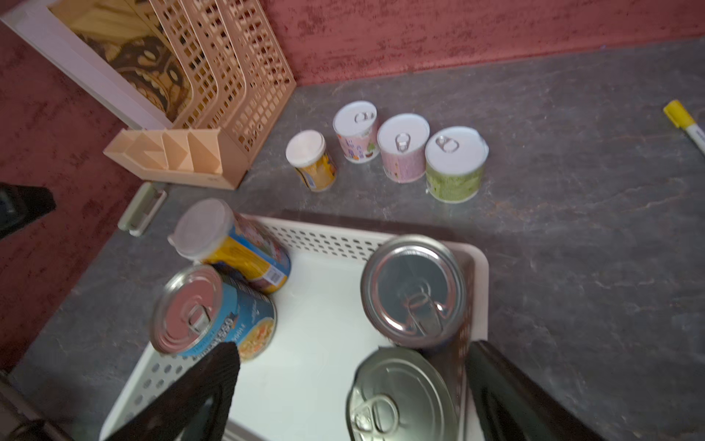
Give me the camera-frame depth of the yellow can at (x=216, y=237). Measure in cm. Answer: Somewhere near 25.1 centimetres.
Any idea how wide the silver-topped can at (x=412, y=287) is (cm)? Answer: It measures about 8.4 centimetres.
